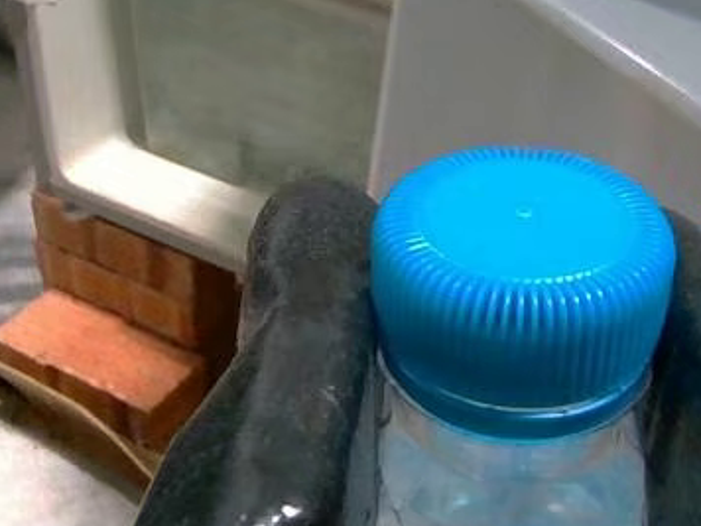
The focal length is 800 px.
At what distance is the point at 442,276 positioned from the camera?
0.067 meters

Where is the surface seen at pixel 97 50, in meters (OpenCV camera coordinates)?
(-0.244, -0.207, 0.790)

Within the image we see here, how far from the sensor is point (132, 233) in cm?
84.5

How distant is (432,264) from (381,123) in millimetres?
372

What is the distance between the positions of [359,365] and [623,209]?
3.0 cm

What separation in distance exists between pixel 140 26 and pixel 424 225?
2.524ft

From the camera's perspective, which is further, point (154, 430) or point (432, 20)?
point (154, 430)

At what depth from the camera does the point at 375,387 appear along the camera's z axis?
2.76 inches

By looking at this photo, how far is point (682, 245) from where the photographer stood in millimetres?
77

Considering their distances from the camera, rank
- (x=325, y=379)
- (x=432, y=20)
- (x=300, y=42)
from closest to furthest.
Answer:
(x=325, y=379) < (x=432, y=20) < (x=300, y=42)

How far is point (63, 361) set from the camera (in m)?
0.888

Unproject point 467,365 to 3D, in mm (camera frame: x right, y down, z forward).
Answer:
(10, 9, 67)

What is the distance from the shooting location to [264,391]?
6.2cm

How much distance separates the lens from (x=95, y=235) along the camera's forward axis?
0.877 metres

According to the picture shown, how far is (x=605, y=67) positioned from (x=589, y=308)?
9.42 inches

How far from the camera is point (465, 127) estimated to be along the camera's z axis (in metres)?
0.392

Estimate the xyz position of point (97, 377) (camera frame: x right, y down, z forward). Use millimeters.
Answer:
(-263, 119, 875)

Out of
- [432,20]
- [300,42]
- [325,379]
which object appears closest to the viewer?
[325,379]

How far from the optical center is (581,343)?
2.55 inches

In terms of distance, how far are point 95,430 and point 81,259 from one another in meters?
0.188

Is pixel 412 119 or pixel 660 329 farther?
pixel 412 119

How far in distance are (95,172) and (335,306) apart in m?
0.813

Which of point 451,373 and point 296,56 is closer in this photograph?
point 451,373
